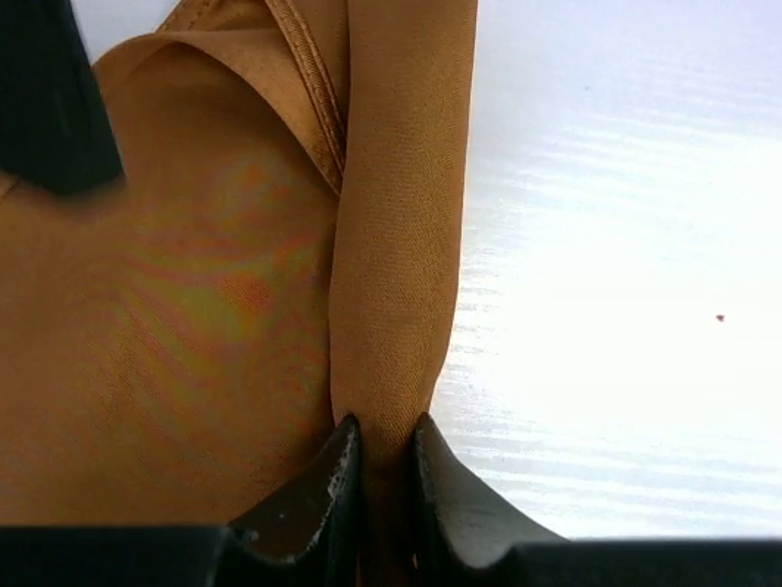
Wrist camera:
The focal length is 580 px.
Query: I need the distance from the fingertips to the plain rust-orange fabric napkin at (141, 352). (Unit: centimeters)
Result: 7.2
